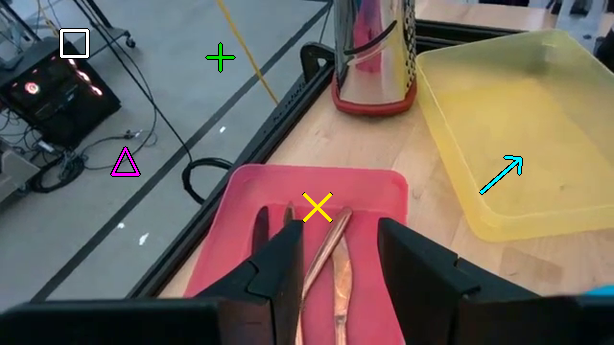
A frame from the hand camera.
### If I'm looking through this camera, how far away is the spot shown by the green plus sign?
approximately 233.4 cm

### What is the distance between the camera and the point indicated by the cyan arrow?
approximately 36.2 cm

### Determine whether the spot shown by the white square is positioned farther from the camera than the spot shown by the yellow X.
yes

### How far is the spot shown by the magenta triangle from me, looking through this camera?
approximately 181.5 cm

